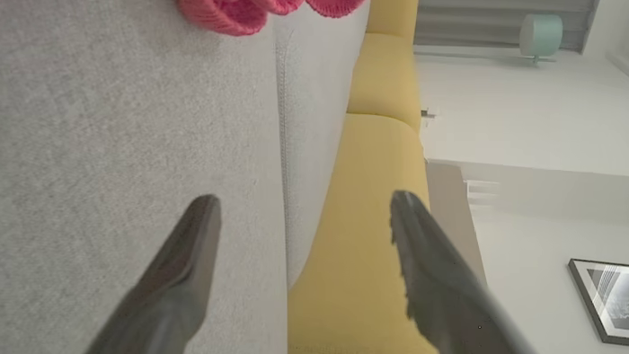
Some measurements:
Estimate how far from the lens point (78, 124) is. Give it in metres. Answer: 0.138m.
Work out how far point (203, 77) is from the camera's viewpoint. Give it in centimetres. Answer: 22.3cm or so.
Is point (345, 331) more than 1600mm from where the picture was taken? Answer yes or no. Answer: no
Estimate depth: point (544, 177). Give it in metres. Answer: It's roughly 2.077m from the lens.
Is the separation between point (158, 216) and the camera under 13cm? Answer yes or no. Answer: no
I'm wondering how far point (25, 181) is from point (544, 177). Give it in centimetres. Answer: I get 227.5cm.
